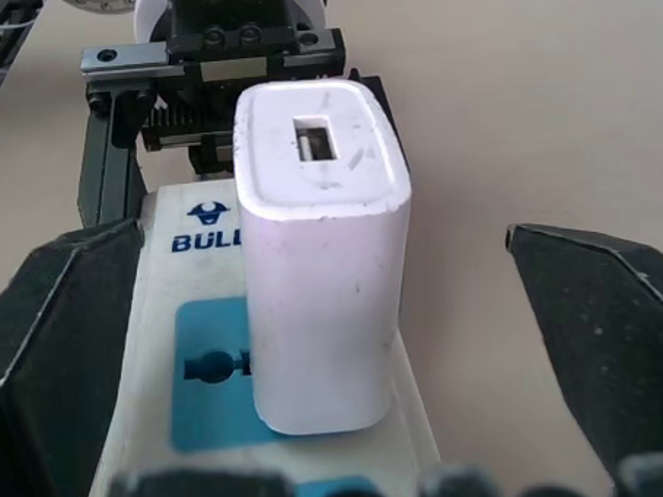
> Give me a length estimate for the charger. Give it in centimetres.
6.2 cm.
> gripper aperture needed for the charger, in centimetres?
2.4 cm.
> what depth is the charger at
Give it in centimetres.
8.2 cm.
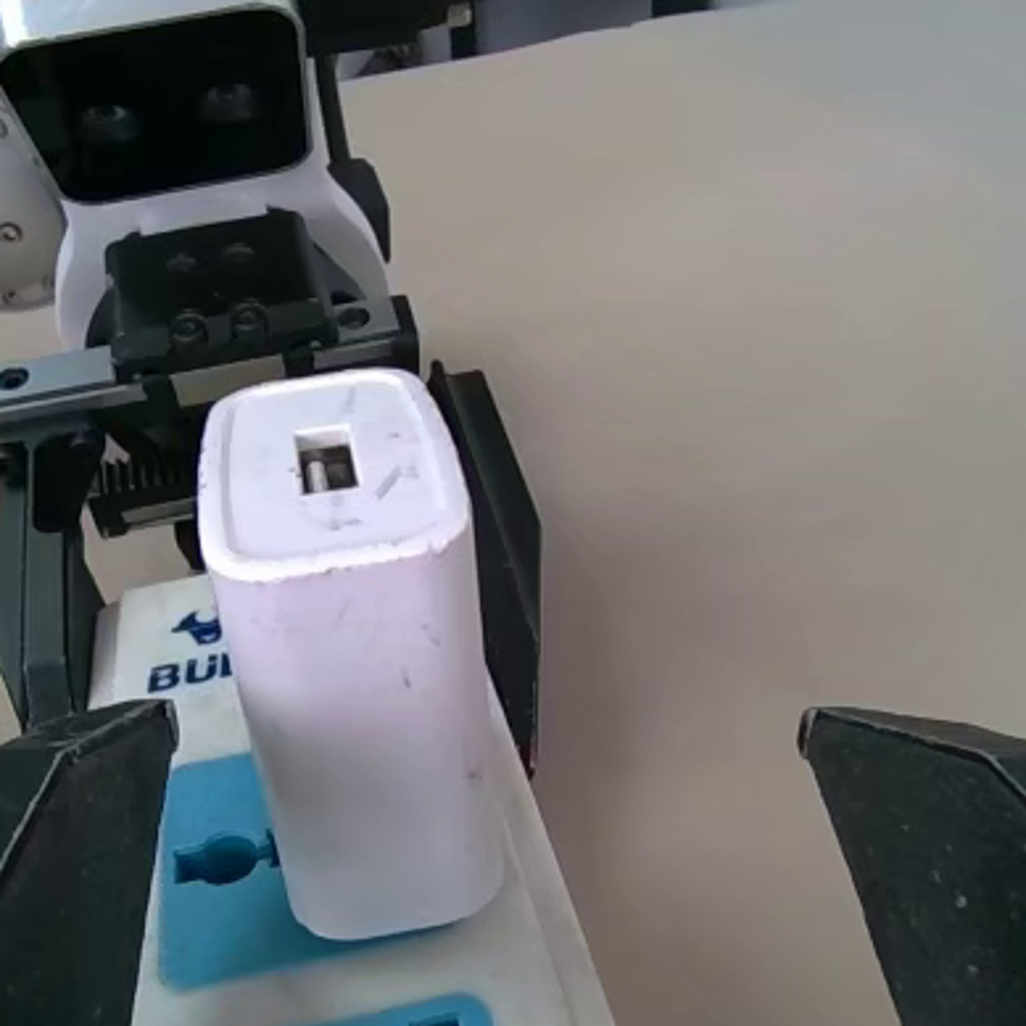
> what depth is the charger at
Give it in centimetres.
9.2 cm.
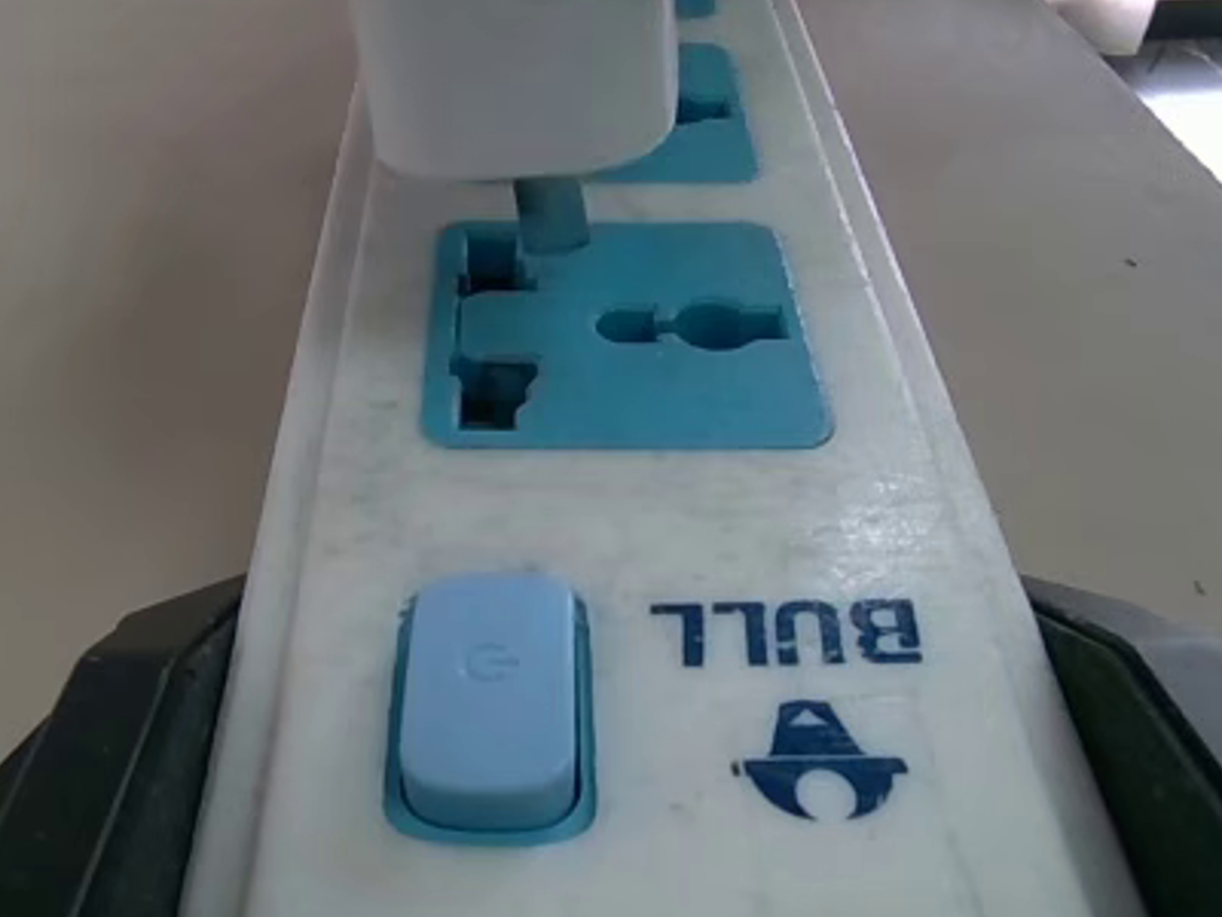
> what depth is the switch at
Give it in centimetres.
7.5 cm.
